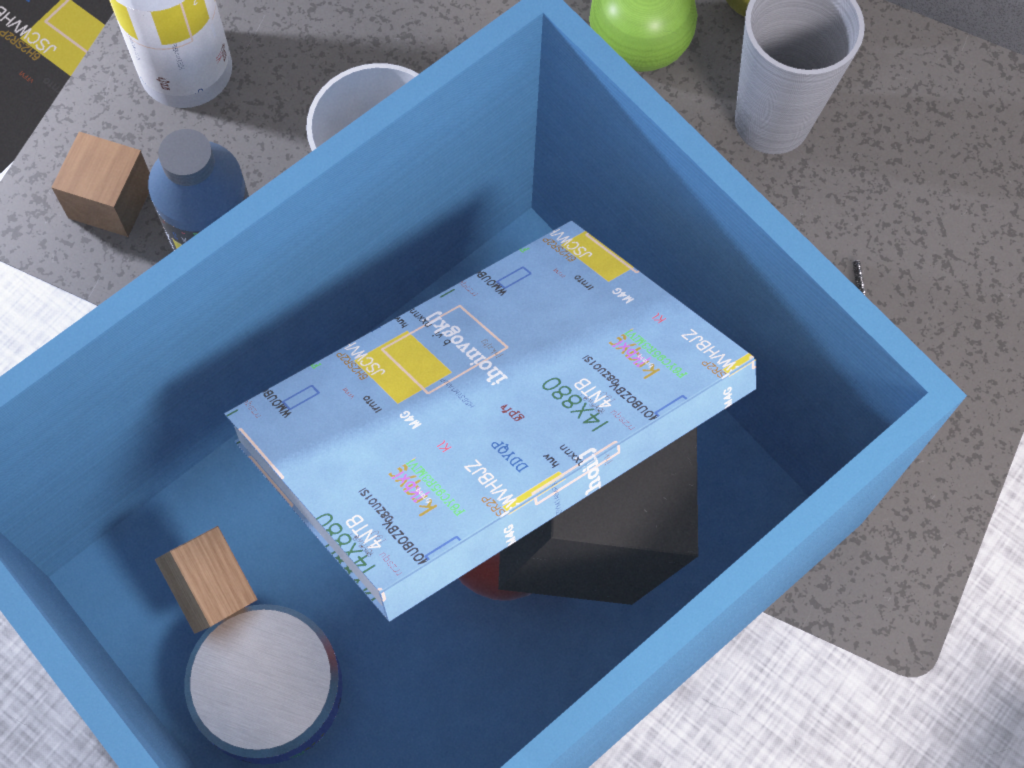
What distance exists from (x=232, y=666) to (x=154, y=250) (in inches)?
11.19

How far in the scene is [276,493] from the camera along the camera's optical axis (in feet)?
3.069

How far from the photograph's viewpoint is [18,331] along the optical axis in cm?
97.5

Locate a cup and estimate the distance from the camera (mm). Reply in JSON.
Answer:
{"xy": [784, 91], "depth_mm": 942}

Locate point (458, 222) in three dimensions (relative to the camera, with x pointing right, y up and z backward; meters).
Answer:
(-0.032, 0.097, -0.940)

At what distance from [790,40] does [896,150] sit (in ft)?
0.348

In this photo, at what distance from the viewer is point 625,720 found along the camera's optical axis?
2.609 ft

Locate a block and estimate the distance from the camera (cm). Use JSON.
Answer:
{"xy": [206, 579], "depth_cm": 85.3}

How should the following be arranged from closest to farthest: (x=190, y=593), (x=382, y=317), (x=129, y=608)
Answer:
1. (x=190, y=593)
2. (x=129, y=608)
3. (x=382, y=317)

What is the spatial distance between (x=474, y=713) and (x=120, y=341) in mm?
300

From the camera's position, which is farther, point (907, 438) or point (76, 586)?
point (76, 586)

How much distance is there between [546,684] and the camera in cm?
89.7

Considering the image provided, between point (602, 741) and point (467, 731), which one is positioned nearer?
point (602, 741)

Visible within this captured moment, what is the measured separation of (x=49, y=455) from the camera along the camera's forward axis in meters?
0.795

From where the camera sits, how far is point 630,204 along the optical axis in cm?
87.3

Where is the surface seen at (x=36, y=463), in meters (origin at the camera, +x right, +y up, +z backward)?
(-0.241, -0.040, -0.792)

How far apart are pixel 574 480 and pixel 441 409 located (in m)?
0.079

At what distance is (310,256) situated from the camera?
0.832 metres

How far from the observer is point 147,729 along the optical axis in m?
0.759
